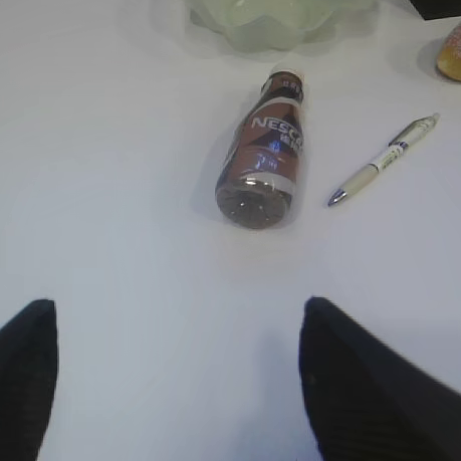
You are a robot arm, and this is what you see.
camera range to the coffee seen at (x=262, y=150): 37.0 cm.
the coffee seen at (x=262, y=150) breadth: 5.4 cm.
